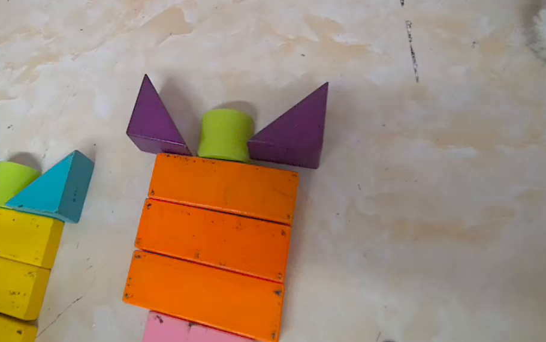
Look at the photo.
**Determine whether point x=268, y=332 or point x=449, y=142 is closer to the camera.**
point x=268, y=332

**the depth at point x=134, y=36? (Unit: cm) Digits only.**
29.8

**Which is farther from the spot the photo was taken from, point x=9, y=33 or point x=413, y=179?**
point x=9, y=33

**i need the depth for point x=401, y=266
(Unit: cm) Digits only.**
24.6

